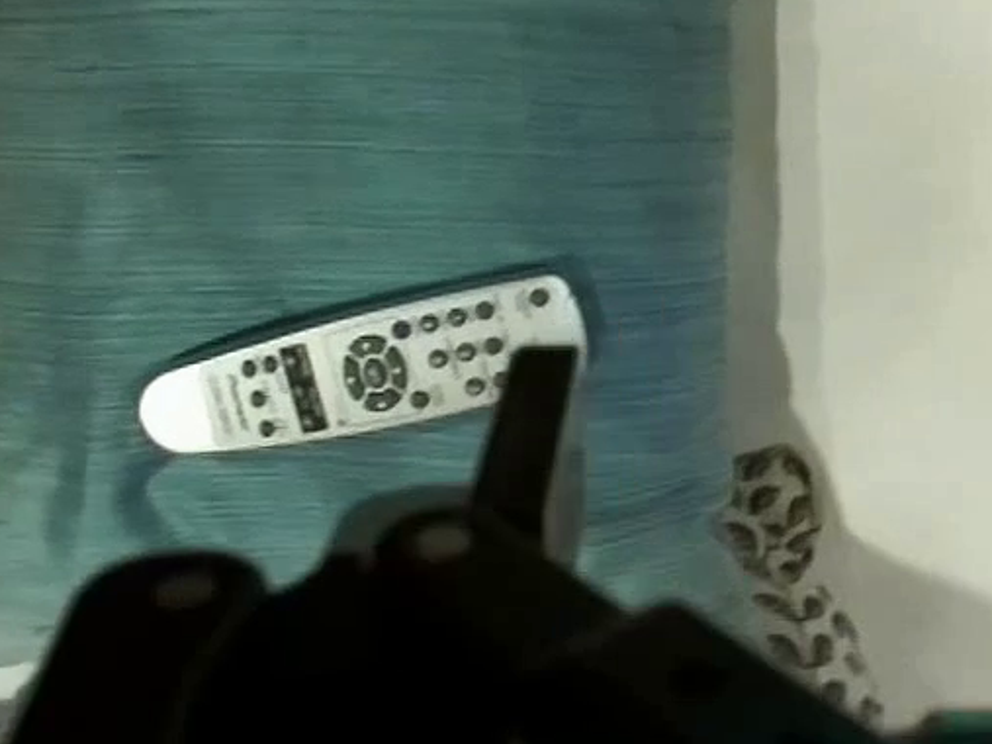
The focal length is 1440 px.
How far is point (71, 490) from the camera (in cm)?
54.7
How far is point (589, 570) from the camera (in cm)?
57.2
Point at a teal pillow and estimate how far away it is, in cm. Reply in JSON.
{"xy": [345, 77], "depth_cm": 54.1}
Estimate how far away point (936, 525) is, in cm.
70.1
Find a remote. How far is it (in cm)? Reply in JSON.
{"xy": [372, 371], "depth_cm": 53.6}
